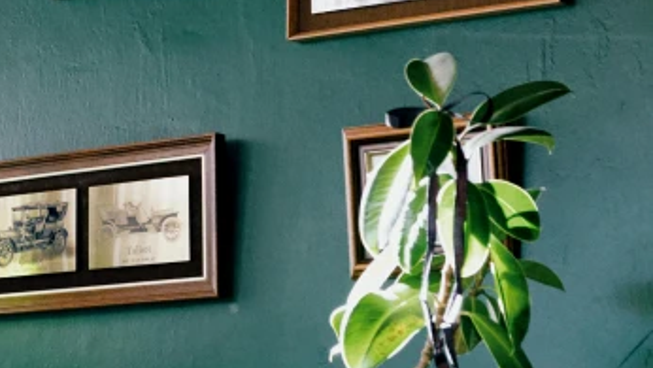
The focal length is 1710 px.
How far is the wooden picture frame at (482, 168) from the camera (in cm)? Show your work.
Endpoints: (343, 177), (522, 177)
True span ≈ 29.5 cm
Span in pixels = 522 − 343 = 179 px
Depth = focal length × true span / span in pixels = 1710 × 29.5 / 179 = 281.8 cm
